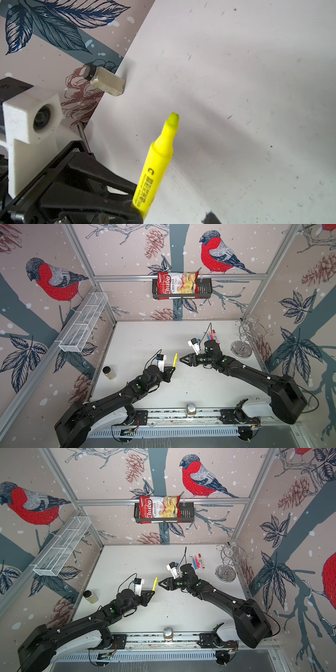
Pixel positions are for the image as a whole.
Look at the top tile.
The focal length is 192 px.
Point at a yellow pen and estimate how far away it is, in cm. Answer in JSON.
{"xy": [155, 169], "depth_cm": 12.4}
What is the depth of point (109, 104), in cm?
57.8
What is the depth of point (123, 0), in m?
0.61
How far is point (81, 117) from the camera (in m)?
0.70
